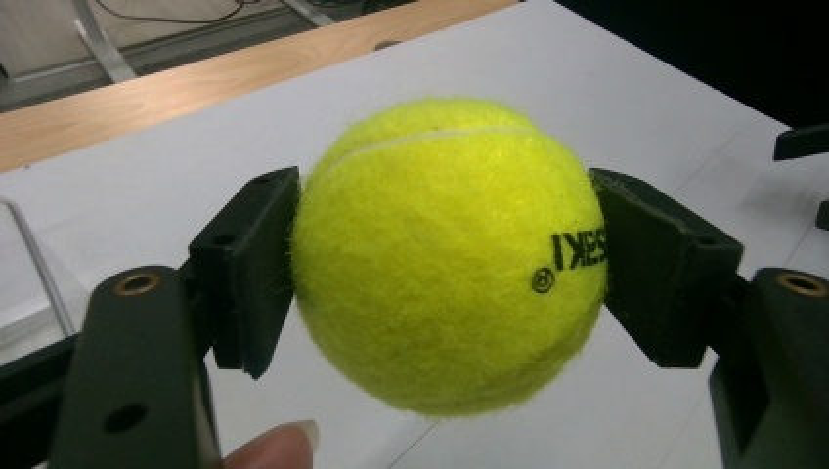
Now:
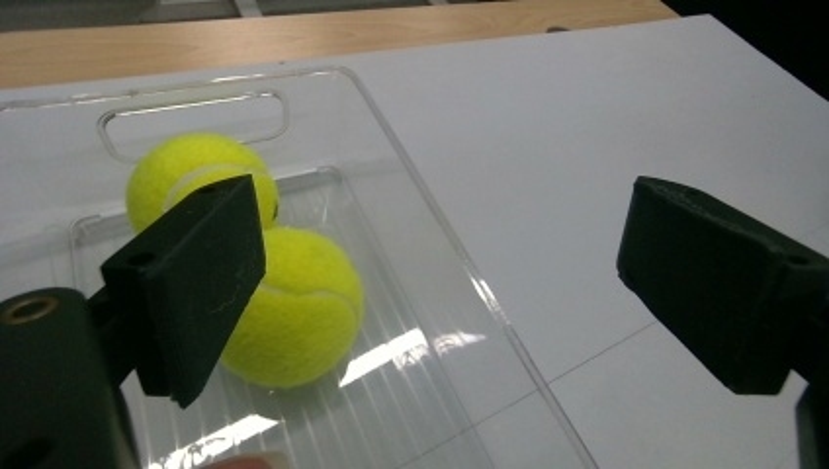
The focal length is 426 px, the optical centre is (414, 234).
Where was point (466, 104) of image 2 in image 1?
[264, 162]
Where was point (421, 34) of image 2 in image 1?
[227, 85]
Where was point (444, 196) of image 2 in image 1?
hidden
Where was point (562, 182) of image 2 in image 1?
hidden
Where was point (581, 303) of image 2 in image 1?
hidden
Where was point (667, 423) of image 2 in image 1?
out of view
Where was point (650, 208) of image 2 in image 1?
on the gripper
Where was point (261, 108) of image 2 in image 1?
out of view
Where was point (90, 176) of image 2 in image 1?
out of view
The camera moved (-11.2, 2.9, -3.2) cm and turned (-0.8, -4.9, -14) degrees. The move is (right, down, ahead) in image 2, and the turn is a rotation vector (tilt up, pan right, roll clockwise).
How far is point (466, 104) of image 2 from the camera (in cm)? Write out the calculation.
In image 1: (264, 162)
Lens distortion: small
Corrected for the turn = (264, 162) rotated by (0.8, 4.9, 14) degrees = (325, 129)
Shift in x = 325 - 466 = -141 px
Pixels from centre = 325 - 414 = -89 px
Depth = (focal length * move right - pixels from centre * move ahead) / shift = (426 * (-11.2) - (-89) * (-3.2)) / (-141) = (-4771.2 - 284.8) / (-141) = -5056 / (-141) = 35.9 cm
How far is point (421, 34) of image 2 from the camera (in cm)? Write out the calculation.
In image 1: (227, 85)
Lens distortion: small
Corrected for the turn = (227, 85) rotated by (0.8, 4.9, 14) degrees = (308, 47)
Shift in x = 308 - 421 = -113 px
Pixels from centre = 308 - 414 = -106 px
Depth = (focal length * move right - pixels from centre * move ahead) / shift = (426 * (-11.2) - (-106) * (-3.2)) / (-113) = (-4771.2 - 339.2) / (-113) = -5110.4 / (-113) = 45.2 cm
